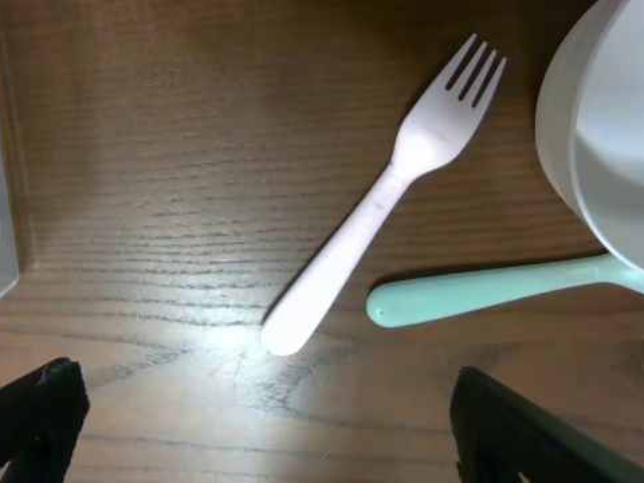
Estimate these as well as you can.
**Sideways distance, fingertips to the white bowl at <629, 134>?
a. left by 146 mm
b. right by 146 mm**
b

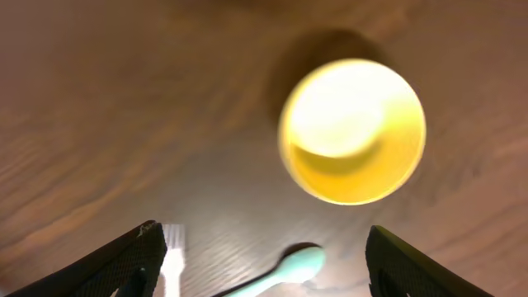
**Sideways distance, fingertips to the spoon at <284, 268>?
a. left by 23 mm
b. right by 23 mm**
b

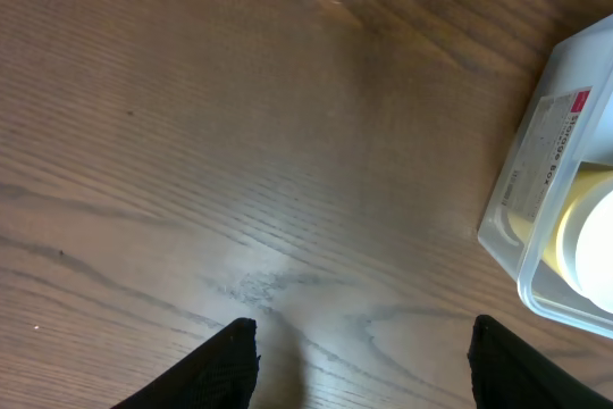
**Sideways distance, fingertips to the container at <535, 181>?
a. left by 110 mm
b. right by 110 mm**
b

